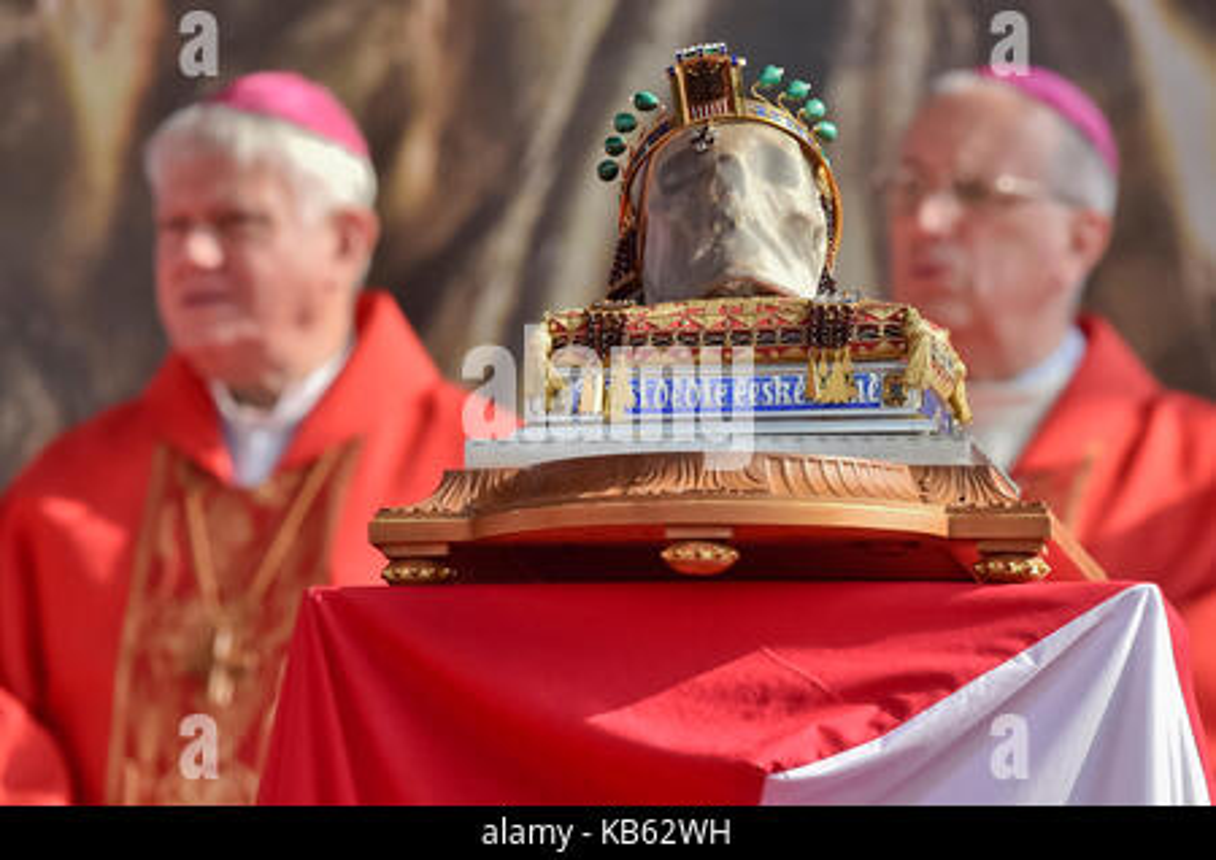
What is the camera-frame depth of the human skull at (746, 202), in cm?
470.3
